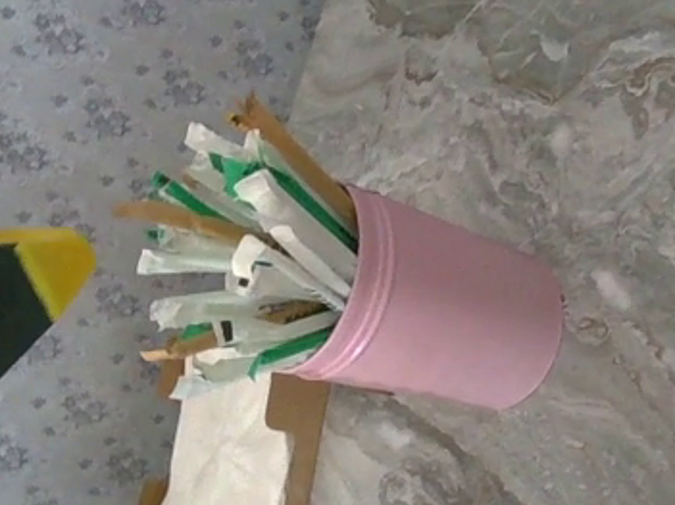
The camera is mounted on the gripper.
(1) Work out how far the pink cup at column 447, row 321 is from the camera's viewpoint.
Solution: about 39.1 cm
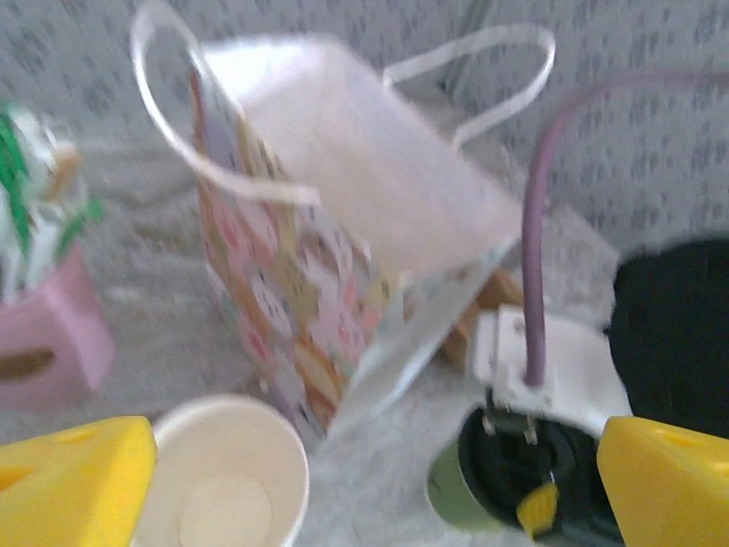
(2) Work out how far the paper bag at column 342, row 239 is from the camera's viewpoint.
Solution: about 22.6 cm
